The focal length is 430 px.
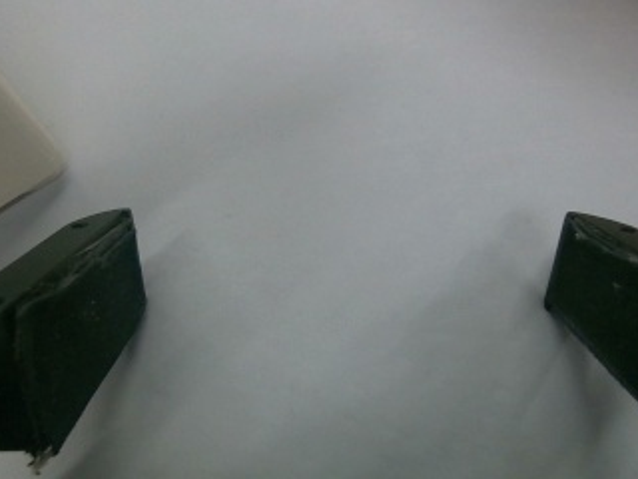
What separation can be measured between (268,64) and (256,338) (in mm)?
72

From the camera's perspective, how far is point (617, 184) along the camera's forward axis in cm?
10.3

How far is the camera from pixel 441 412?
0.089 meters

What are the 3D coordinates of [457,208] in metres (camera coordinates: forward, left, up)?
(0.100, -0.032, 0.007)

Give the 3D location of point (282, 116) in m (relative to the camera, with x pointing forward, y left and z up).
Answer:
(0.108, 0.009, 0.031)

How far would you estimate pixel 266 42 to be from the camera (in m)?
0.119

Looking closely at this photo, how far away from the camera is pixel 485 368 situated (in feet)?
0.303

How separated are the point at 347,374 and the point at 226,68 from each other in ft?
0.273

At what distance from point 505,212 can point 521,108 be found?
0.031m

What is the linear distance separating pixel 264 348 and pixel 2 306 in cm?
4.6

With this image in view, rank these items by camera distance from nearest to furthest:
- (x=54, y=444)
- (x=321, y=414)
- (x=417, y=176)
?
(x=54, y=444), (x=321, y=414), (x=417, y=176)

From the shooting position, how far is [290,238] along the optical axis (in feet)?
0.315

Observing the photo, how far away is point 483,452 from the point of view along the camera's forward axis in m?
0.085

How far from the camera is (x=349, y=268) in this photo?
9.4 cm

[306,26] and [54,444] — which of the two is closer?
[54,444]

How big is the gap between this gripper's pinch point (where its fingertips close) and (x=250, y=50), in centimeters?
6.1

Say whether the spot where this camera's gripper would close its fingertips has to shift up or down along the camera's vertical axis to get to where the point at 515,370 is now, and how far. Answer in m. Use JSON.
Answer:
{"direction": "down", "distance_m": 0.026}

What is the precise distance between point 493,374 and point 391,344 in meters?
0.024

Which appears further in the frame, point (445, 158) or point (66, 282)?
point (445, 158)

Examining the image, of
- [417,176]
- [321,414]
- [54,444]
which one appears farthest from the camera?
[417,176]

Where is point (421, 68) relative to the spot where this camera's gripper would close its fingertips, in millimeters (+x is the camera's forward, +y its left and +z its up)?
(5, -18, 48)

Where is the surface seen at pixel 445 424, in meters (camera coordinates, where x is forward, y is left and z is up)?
(0.088, -0.026, -0.038)

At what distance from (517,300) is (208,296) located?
0.214 feet

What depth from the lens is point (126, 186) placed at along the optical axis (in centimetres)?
10.1

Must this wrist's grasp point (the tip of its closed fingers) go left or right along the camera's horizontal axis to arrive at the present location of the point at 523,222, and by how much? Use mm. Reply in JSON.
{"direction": "right", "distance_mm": 37}

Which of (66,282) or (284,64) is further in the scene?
(284,64)

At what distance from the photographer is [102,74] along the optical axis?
11.4 centimetres
